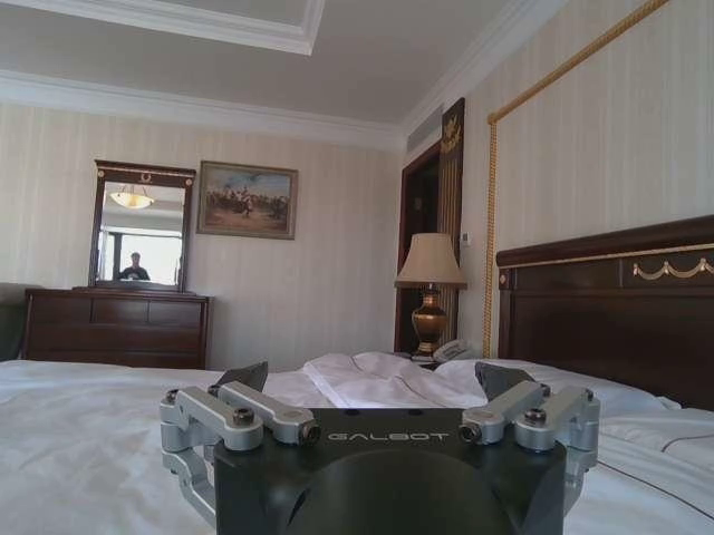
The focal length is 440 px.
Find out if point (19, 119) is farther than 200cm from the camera yes
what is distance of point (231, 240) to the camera 366cm
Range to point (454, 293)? 280cm
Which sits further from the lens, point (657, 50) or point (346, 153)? point (346, 153)
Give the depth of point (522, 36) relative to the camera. 225cm
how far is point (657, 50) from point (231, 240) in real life 303cm
